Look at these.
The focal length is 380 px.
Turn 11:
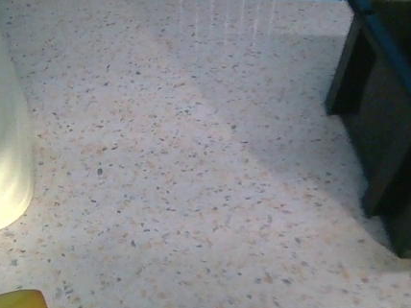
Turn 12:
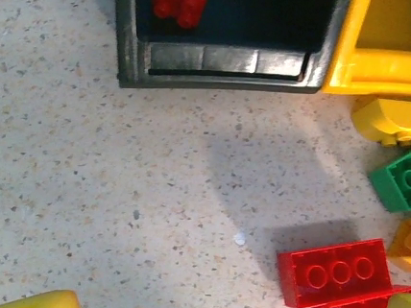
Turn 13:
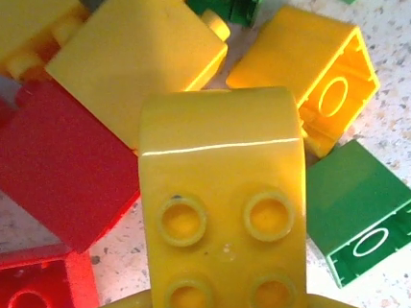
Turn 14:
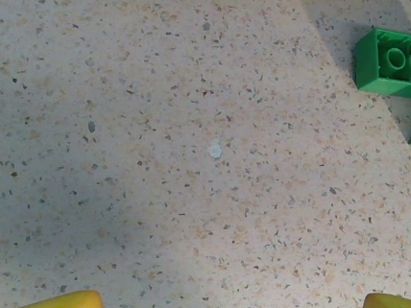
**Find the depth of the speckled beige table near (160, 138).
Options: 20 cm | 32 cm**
20 cm

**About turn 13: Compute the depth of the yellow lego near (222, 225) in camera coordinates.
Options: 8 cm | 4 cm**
8 cm

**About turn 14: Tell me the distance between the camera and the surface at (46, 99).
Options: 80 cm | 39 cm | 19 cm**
19 cm

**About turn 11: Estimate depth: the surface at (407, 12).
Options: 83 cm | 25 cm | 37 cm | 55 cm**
25 cm

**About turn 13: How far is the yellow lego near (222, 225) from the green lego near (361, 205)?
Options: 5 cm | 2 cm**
5 cm

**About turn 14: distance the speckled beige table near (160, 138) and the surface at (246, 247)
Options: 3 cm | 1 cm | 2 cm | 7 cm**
7 cm

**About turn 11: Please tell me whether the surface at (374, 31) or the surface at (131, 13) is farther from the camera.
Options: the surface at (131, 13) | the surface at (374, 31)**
the surface at (131, 13)

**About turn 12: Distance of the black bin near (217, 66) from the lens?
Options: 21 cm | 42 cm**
21 cm

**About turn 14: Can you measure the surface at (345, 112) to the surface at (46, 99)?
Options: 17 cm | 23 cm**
17 cm

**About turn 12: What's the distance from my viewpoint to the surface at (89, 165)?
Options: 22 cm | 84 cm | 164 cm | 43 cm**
22 cm

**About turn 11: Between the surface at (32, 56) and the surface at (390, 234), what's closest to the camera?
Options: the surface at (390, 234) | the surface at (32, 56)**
the surface at (390, 234)

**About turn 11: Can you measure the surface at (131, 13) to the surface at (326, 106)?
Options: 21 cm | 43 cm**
21 cm

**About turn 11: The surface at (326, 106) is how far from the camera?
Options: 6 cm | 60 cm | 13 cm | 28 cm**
28 cm

